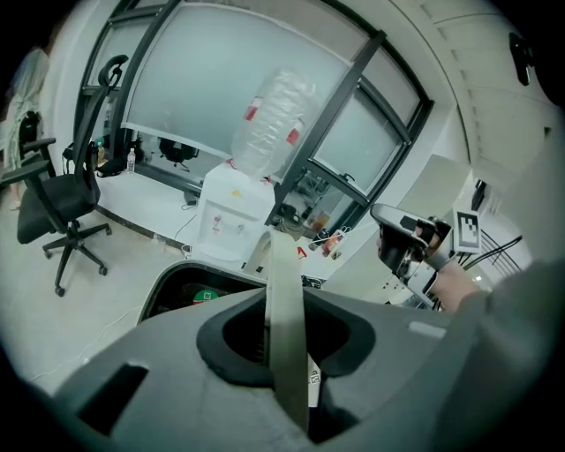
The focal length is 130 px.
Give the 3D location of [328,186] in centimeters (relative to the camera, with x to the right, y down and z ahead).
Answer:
(49.1, -39.5, 137.2)

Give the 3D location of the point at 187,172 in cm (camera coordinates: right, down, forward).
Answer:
(-91.4, -48.2, 106.5)

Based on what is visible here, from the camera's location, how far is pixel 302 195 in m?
1.425

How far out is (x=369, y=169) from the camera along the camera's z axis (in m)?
1.183

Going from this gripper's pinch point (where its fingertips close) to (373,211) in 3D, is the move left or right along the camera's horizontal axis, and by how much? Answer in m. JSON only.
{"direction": "right", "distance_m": 0.142}

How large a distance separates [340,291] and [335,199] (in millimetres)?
1060

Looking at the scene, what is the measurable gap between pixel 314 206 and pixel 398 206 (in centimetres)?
89.8

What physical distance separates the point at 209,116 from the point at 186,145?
0.302 meters

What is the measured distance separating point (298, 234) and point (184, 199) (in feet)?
3.435

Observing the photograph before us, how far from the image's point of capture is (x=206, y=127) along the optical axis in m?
0.815

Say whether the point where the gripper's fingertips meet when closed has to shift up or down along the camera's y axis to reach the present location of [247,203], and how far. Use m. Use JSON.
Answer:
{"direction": "up", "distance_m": 0.133}

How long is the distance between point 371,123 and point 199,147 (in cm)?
151.1

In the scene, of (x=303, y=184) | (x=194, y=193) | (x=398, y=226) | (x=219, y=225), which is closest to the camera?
(x=398, y=226)

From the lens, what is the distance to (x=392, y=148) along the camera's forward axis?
1071 mm

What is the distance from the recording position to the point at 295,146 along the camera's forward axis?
21.09 inches

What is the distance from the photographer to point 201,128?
0.810 metres

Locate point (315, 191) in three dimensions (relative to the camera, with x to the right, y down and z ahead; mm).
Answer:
(348, -347, 1397)

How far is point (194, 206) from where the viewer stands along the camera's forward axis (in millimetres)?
944

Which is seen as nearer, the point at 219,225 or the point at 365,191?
the point at 219,225

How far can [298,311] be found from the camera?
0.284 feet

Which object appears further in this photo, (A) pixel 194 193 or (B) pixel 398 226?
(A) pixel 194 193

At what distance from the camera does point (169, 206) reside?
0.844m

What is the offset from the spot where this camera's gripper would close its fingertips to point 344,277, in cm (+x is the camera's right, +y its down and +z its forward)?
(66.2, 54.6, 121.3)

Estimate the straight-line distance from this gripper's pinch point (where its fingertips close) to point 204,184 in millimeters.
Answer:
512

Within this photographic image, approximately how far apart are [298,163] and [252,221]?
0.674m

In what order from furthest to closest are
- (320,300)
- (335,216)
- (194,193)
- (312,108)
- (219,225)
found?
(335,216) > (194,193) > (219,225) > (312,108) > (320,300)

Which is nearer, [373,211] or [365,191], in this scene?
[373,211]
